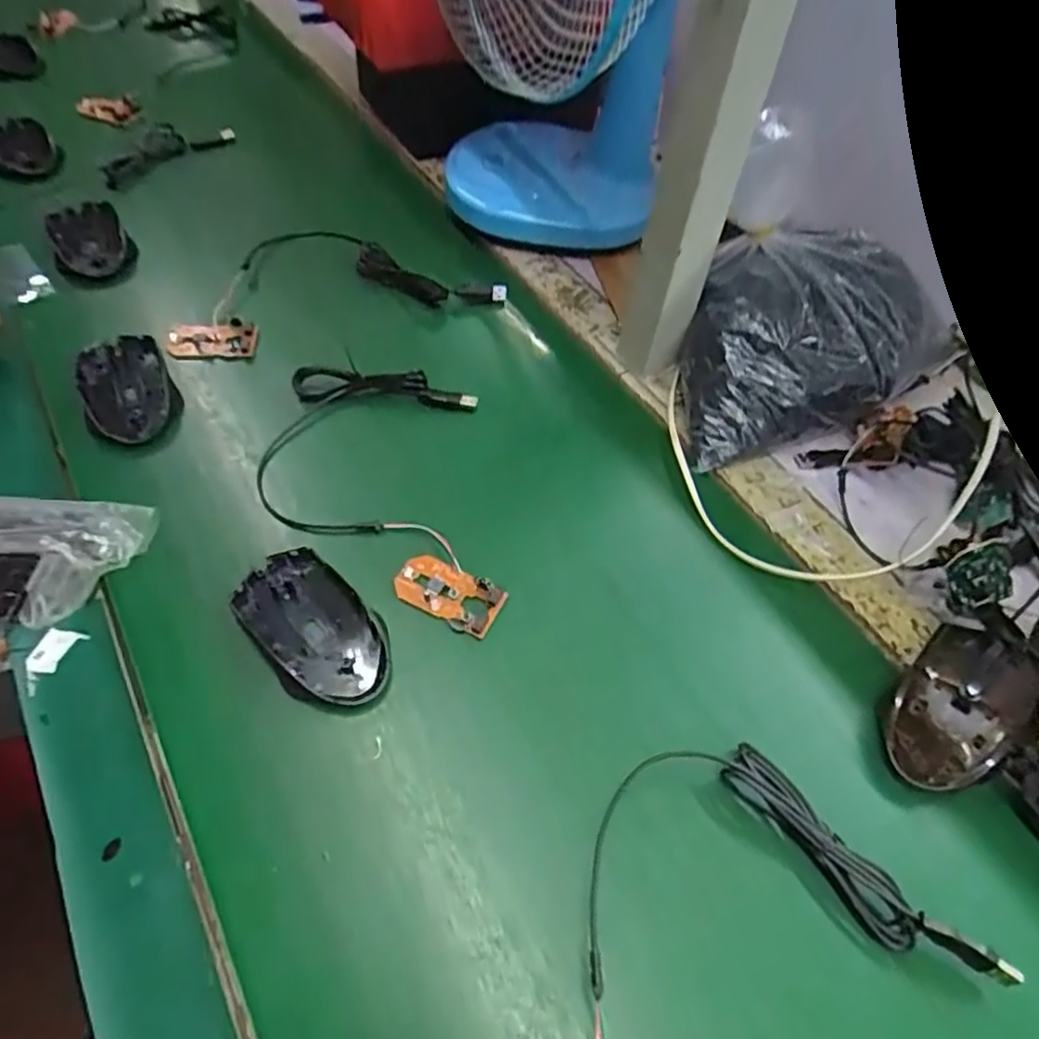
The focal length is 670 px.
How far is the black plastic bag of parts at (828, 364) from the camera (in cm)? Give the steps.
Opposite edges: (680, 343), (946, 343)
Actual span ≈ 21.1 cm
Span in the image = 946 - 680 = 266 px
Depth = focal length × actual span / span in the image = 670 × 21.1 / 266 = 53.1 cm
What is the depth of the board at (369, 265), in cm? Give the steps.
Opposite edges: (169, 355), (502, 284)
Actual span ≈ 30.0 cm
Span in the image = √((502 - 169)² + (355 - 284)²) = 340 px
Depth = focal length × actual span / span in the image = 670 × 30.0 / 340 = 59.1 cm
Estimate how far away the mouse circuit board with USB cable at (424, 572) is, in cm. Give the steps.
Opposite edges: (421, 371), (421, 612)
Actual span ≈ 16.7 cm
Span in the image = 612 - 371 = 241 px
Depth = focal length × actual span / span in the image = 670 × 16.7 / 241 = 46.4 cm
